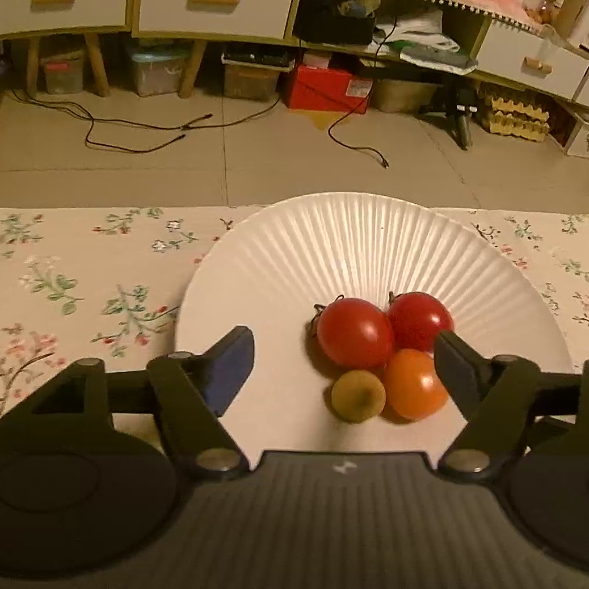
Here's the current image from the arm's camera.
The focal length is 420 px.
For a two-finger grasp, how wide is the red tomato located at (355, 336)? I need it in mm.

37 millimeters

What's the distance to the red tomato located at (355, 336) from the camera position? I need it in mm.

196 millimeters

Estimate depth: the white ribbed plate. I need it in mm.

240 millimeters

